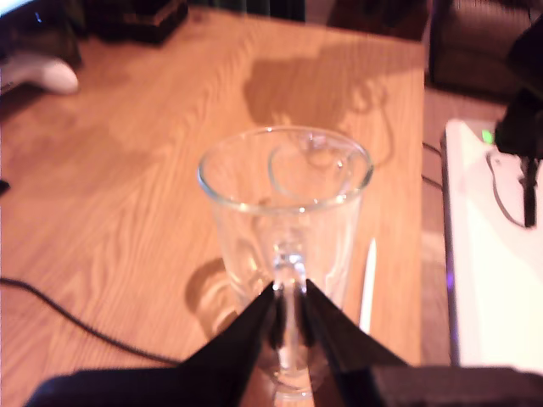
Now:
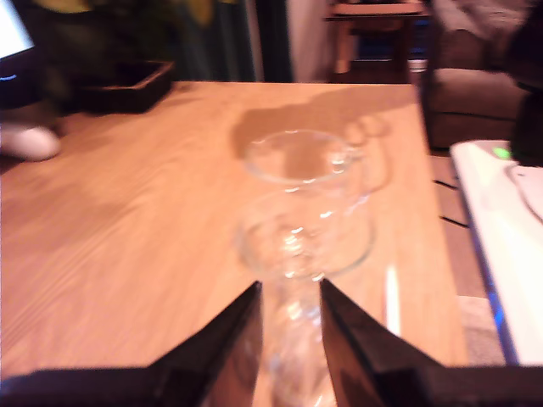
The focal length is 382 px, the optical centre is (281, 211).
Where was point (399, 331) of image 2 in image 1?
[372, 292]
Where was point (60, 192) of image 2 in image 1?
[88, 133]
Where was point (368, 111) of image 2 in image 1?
[376, 72]
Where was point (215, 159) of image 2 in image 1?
[230, 113]
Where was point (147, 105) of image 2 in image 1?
[161, 37]
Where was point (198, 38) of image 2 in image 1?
out of view
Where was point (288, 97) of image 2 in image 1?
[301, 44]
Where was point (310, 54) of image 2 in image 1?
out of view
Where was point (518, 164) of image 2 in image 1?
[498, 150]
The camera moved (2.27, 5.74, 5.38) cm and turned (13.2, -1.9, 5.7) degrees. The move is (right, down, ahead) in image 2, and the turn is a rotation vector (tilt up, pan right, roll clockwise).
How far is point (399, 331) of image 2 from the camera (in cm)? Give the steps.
Same point in image 1: (372, 292)
Lens distortion: small
Corrected for the turn = (372, 292) rotated by (-13.2, 1.9, -5.7) degrees = (406, 380)
Disparity in y = 380 - 331 = 49 px
Pixels from centre = 380 - 211 = 169 px
Depth = (focal length × move down - pixels from centre × move ahead) / disparity = (382 × 5.74 - 169 × 5.38) / 49 = (2192.68 - 909.22) / 49 = 1283.46 / 49 = 26.2 cm
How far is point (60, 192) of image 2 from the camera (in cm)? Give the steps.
Same point in image 1: (88, 133)
Lens distortion: small
Corrected for the turn = (88, 133) rotated by (-13.2, 1.9, -5.7) degrees = (104, 241)
Disparity in y = 241 - 192 = 49 px
Pixels from centre = 241 - 211 = 30 px
Depth = (focal length × move down - pixels from centre × move ahead) / disparity = (382 × 5.74 - 30 × 5.38) / 49 = (2192.68 - 161.4) / 49 = 2031.28 / 49 = 41.5 cm
